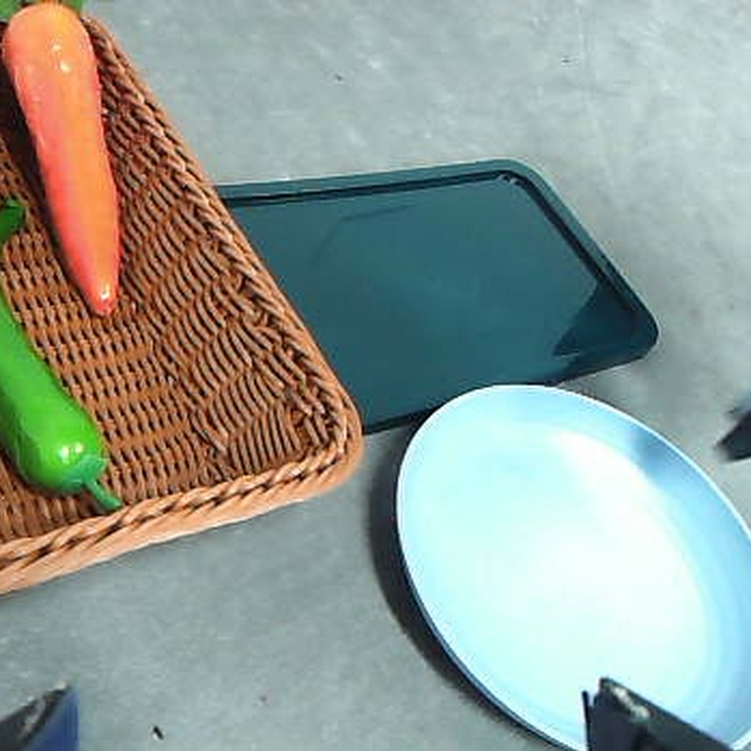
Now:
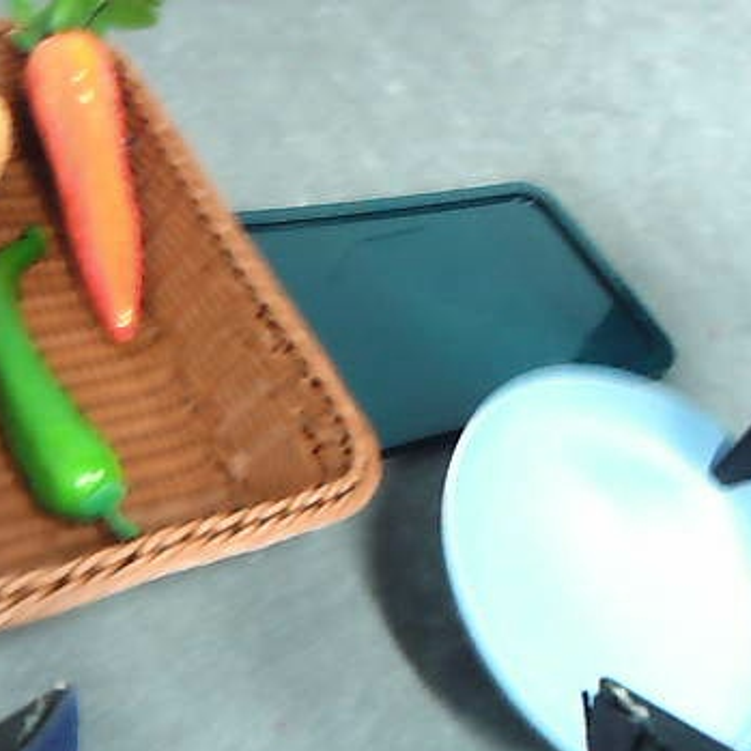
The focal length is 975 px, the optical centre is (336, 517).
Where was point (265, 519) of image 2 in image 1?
[247, 492]
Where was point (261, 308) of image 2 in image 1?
[244, 281]
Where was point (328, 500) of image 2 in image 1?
[310, 473]
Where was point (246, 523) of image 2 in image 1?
[228, 496]
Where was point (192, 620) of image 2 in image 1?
[175, 592]
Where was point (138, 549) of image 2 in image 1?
[120, 520]
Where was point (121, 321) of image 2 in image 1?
[102, 294]
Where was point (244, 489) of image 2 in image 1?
[226, 463]
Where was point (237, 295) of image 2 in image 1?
[220, 268]
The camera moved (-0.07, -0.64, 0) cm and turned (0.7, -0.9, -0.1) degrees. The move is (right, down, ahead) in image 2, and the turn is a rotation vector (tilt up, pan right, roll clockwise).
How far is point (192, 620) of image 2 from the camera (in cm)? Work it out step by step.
Same point in image 1: (175, 592)
Lens distortion: small
With the camera's turn undone = (175, 592) rotated by (-0.7, 0.9, 0.1) degrees = (190, 604)
Disparity in y = 604 - 620 = -16 px
Pixels from centre = 604 - 517 = 87 px
Depth = (focal length · move down - pixels from centre · move ahead) / disparity = (975 · (-0.64) - 87 · 0) / (-16) = (-624 - 0) / (-16) = -624 / (-16) = 39.0 cm
